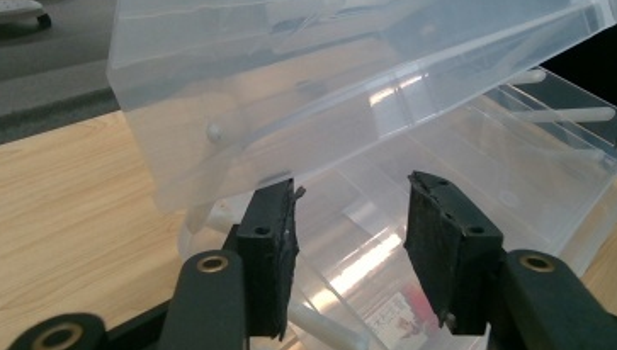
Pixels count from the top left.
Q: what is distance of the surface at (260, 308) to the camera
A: 3 in
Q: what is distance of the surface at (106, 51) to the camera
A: 60 in
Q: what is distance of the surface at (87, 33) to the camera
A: 63 in
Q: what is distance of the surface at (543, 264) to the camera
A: 3 in
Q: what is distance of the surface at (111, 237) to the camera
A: 13 in
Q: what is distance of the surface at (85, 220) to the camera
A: 13 in
